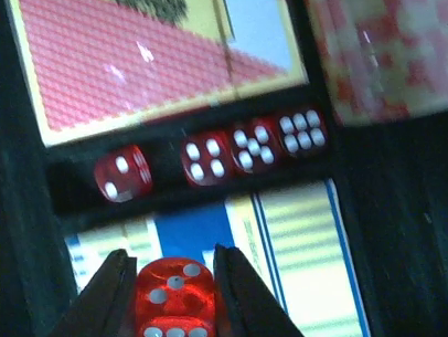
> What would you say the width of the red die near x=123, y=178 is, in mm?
Around 18 millimeters.
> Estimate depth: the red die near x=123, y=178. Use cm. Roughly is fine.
Around 15 centimeters.
